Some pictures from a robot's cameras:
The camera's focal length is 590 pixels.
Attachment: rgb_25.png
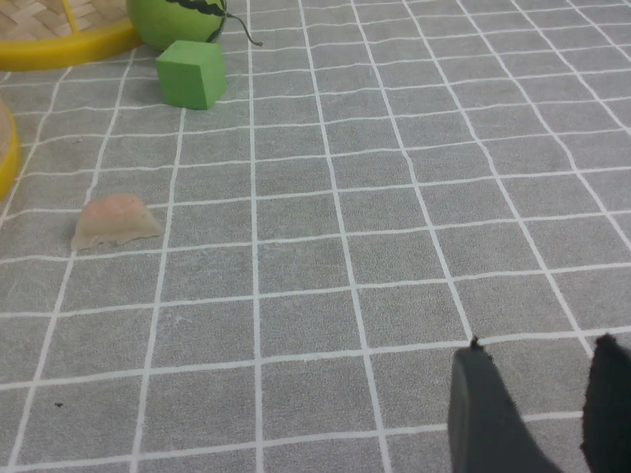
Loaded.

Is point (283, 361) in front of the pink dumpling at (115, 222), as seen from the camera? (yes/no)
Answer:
Yes
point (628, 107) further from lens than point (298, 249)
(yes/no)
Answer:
Yes
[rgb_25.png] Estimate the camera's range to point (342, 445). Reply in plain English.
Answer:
It's 22.8 centimeters away.
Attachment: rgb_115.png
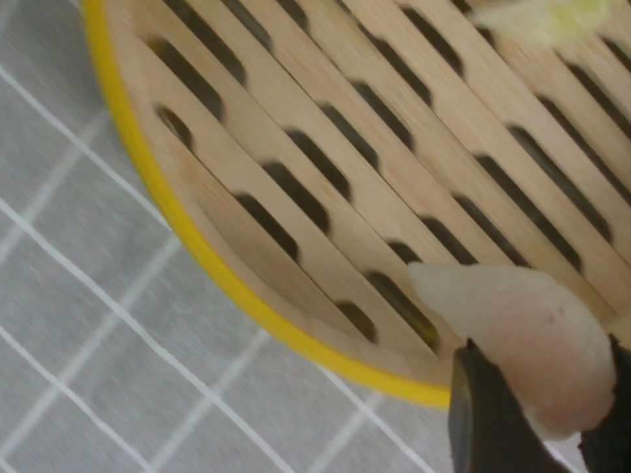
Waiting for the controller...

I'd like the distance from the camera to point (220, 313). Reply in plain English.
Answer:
The depth is 23.7 centimeters.
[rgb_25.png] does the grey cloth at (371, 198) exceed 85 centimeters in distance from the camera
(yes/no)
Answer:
No
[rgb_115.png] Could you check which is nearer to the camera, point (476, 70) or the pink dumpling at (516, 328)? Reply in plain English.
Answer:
That would be the pink dumpling at (516, 328).
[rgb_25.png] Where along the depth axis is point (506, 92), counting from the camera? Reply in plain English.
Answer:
42.2 centimeters, roughly.
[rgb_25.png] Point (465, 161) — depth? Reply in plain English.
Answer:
Roughly 36.3 centimeters.
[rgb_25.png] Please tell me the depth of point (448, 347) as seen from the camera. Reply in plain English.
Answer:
It's 26.1 centimeters away.
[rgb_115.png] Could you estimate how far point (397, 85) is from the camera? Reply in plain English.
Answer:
20.3 centimeters, roughly.
